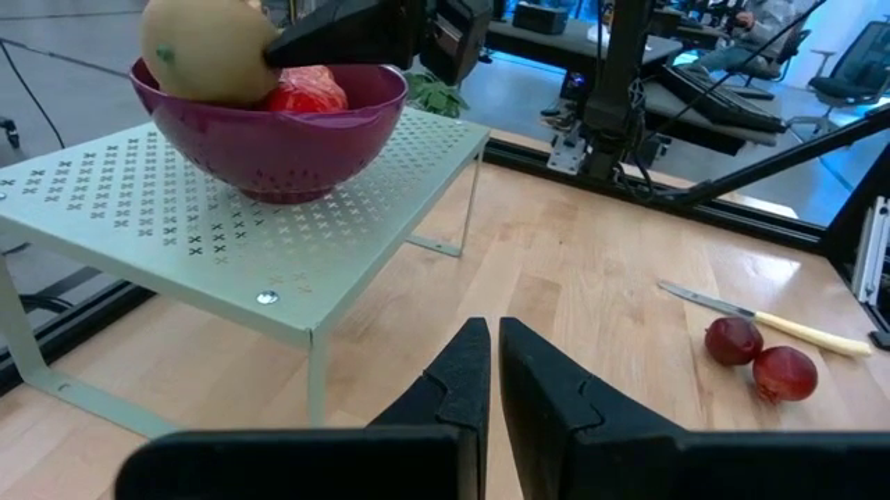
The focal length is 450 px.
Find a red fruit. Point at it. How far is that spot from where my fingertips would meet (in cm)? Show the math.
Where the fingertips would meet: pixel (490, 333), depth ≈ 11.0 cm
Red fruit: pixel (309, 95), depth ≈ 24.3 cm
Ahead = object depth - fingertip depth = 24.3 - 11.0 = 13.3 cm
Right of the fingertips ≈ -8.5 cm
Down from the fingertips ≈ -10.6 cm
Distance = √(ahead² + right² + down²) = √(13.3² + (-8.5)² + (-10.6)²) = 19.0 cm
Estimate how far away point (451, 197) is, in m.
0.648
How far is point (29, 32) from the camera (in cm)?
352.5
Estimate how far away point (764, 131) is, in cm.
98.5
